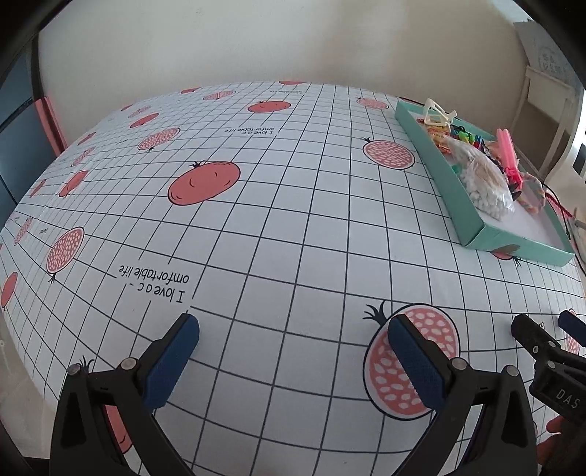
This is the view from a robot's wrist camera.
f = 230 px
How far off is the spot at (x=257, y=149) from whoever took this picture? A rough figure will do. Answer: around 22 centimeters
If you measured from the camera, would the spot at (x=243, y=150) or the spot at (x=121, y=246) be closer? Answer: the spot at (x=121, y=246)
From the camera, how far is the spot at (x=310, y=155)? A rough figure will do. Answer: around 21 centimeters
